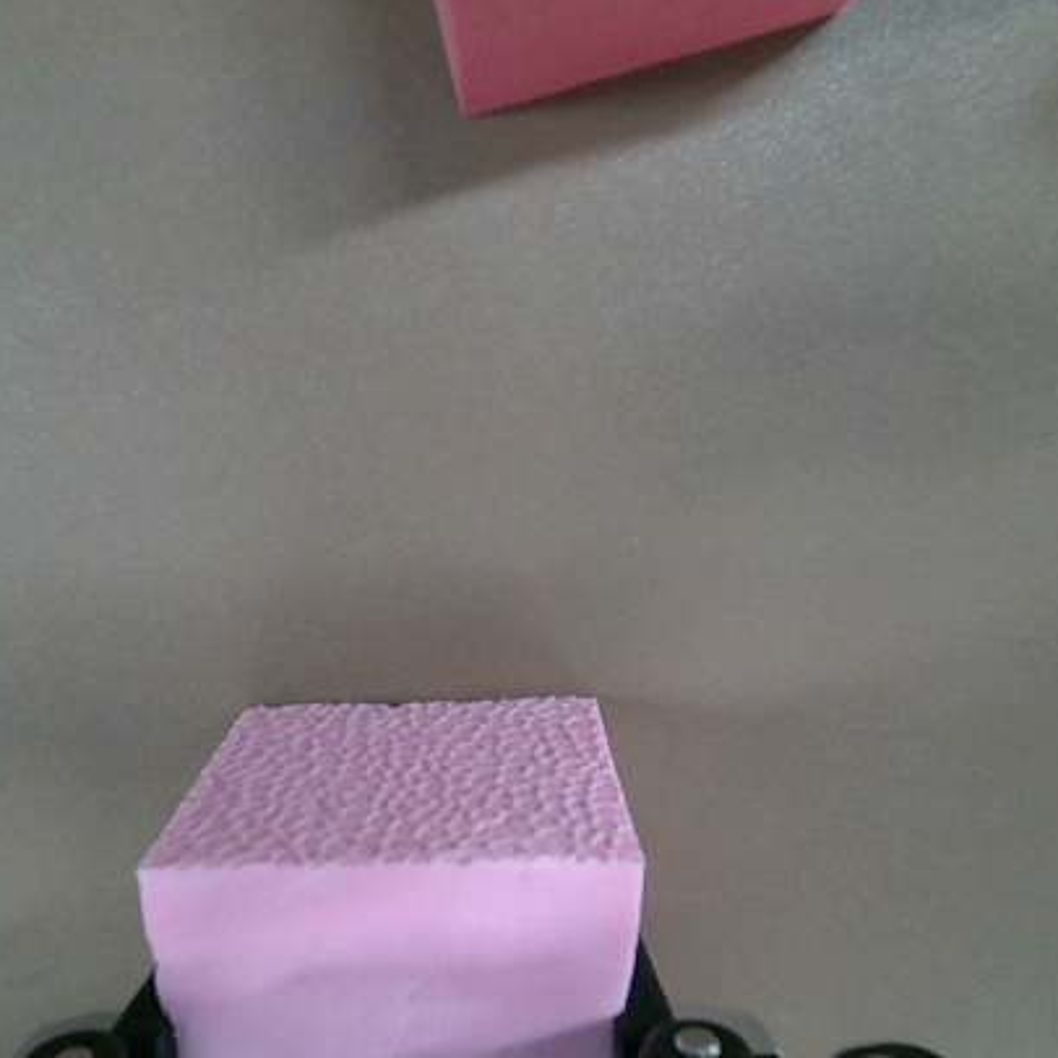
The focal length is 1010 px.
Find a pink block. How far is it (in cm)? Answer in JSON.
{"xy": [394, 889], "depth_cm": 11.8}
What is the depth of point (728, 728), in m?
0.175
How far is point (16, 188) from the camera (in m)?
0.159
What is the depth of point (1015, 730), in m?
0.174
